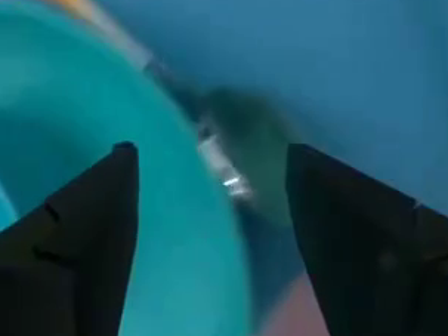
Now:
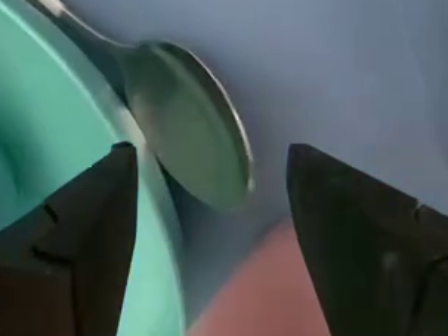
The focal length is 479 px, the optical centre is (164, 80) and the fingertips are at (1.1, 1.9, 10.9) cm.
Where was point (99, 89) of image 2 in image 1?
[178, 125]
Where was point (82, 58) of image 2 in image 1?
[163, 98]
